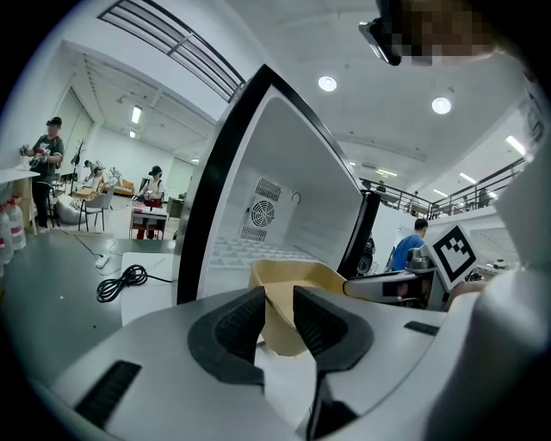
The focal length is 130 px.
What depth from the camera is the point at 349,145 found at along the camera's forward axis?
464.7cm

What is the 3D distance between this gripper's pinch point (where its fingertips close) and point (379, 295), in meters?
0.141

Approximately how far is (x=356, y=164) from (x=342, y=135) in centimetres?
156.6

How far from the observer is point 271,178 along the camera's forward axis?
0.385m

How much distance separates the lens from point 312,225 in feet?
1.507

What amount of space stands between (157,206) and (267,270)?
3110 millimetres

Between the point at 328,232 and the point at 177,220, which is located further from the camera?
the point at 177,220

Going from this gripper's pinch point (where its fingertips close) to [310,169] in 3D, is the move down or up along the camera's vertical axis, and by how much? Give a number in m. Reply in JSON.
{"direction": "up", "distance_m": 0.182}

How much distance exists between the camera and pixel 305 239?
1.547ft

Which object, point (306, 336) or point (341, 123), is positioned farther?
point (341, 123)

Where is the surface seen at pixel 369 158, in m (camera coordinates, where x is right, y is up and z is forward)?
(4.004, 2.796, 4.636)

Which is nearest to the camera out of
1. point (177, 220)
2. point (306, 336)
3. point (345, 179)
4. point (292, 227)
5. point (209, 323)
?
point (209, 323)

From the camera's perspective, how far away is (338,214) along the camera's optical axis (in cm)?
40.0

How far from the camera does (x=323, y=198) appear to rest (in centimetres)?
44.8

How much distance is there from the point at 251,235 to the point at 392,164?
6691 mm

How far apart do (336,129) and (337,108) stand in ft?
3.297

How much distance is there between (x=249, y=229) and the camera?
0.386m

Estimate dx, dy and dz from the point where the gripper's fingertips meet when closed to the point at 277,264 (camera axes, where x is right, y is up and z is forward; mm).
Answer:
(-8, -7, 68)

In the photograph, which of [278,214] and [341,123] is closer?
[278,214]

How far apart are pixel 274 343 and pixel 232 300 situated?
8.1cm

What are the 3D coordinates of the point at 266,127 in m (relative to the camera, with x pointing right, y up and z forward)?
(-0.018, 0.152, 0.180)

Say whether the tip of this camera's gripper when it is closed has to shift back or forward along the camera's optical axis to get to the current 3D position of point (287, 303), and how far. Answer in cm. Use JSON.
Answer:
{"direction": "forward", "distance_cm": 4.0}

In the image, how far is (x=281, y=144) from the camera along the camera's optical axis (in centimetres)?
22.4

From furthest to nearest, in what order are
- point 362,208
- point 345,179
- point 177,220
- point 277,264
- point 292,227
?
1. point 177,220
2. point 292,227
3. point 362,208
4. point 345,179
5. point 277,264

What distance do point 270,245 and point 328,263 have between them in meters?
0.200

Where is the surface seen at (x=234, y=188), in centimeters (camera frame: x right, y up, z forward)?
(-11.3, 8.9, 32.6)

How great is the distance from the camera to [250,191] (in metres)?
0.358
